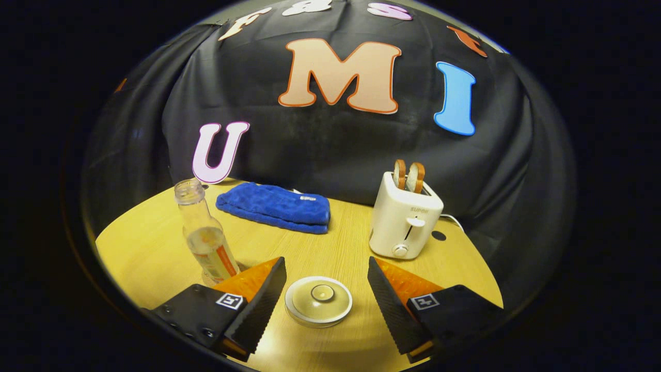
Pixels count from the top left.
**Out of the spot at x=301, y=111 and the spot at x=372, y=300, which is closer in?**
Should be the spot at x=372, y=300.

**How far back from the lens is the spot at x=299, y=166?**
It's 58.6 cm away.

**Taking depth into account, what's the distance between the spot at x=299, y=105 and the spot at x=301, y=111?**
Close to 2.6 cm.

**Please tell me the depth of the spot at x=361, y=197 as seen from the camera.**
About 58.9 cm from the camera.

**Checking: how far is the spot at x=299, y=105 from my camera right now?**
It's 46.8 cm away.

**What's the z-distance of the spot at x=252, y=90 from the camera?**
Depth: 45.1 cm.

